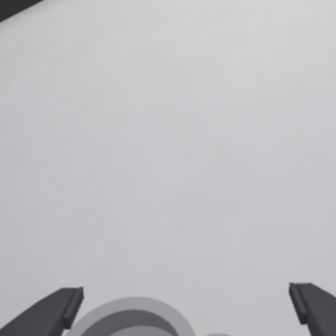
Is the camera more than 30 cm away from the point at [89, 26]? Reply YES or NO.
YES
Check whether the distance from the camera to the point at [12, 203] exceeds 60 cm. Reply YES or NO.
NO
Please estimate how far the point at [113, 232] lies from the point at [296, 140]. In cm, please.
17.4 cm
